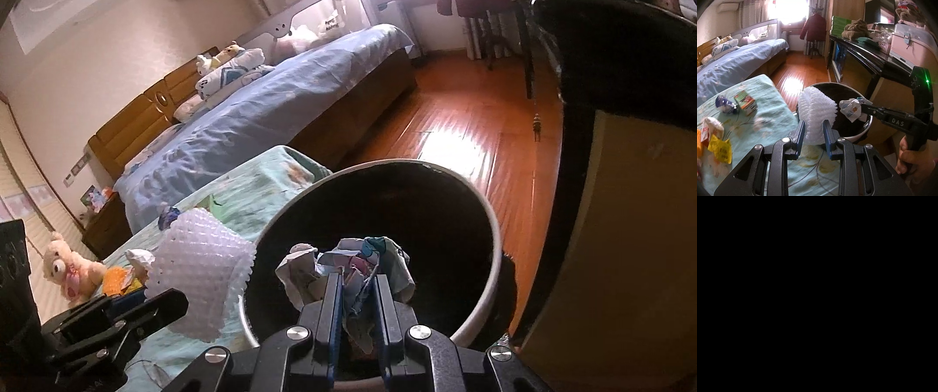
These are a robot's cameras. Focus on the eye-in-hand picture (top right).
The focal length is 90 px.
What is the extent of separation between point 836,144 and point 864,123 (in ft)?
0.605

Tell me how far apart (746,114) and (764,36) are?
76.77 inches

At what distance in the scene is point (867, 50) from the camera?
27.7cm

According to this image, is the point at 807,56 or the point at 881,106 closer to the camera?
the point at 881,106

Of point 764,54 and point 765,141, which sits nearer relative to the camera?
point 765,141

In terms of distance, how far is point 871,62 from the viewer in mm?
260

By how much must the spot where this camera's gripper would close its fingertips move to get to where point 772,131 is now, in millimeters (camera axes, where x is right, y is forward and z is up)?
(-94, 60, -40)

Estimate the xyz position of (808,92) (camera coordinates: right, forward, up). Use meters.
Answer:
(-0.007, 0.142, 0.010)

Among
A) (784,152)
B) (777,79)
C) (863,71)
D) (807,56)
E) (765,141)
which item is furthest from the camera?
(807,56)

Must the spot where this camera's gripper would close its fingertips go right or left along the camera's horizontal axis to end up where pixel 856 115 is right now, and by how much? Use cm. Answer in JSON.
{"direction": "right", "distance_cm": 8.7}

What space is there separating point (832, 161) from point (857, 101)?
131 mm

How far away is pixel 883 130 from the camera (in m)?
0.487

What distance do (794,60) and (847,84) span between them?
1683mm

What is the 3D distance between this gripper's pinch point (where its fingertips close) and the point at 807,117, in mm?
15

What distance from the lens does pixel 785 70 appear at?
1.488m

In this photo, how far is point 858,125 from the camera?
0.241 meters

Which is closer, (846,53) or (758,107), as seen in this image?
(758,107)

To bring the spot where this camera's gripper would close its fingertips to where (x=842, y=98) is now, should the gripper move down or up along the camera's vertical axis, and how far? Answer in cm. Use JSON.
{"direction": "up", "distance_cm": 3.6}

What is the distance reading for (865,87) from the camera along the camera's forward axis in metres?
0.324

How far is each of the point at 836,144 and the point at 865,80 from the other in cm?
33.1

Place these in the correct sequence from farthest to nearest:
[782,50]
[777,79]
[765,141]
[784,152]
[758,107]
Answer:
[782,50]
[777,79]
[758,107]
[765,141]
[784,152]

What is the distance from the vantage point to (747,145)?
5.98 inches

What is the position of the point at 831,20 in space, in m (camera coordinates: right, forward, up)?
(0.305, 1.095, 1.282)

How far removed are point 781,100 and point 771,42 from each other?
4.362 ft

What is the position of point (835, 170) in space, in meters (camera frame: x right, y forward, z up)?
(0.042, 0.138, -0.137)

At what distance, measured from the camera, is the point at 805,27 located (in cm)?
154.1

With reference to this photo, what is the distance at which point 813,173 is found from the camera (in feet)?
0.430
